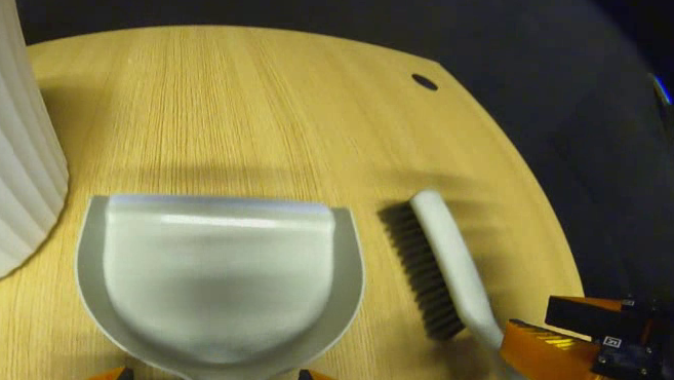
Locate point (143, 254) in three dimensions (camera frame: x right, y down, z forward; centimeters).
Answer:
(-10.2, 3.7, 14.9)

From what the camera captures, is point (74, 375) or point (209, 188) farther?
point (209, 188)

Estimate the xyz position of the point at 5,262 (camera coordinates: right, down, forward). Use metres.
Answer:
(-0.170, 0.036, 0.102)

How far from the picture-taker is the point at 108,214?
0.485 ft

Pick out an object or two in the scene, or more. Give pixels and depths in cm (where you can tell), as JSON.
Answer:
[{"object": "wooden desktop", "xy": [210, 112]}, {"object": "small broom", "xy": [457, 281]}, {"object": "grey dustpan", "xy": [221, 287], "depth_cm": 15.8}]

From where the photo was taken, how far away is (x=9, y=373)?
0.079 meters

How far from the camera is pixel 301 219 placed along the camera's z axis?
192 millimetres

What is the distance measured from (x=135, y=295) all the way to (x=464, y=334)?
0.719 feet

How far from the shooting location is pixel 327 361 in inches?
6.31

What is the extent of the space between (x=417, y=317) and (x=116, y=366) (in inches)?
7.25

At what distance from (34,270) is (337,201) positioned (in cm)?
20.5

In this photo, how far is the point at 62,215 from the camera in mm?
148

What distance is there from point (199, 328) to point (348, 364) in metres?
0.088

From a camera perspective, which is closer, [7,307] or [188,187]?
[7,307]

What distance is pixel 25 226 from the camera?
11.0 centimetres

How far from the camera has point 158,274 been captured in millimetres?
147

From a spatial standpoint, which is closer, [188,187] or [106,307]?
[106,307]

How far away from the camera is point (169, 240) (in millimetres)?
159
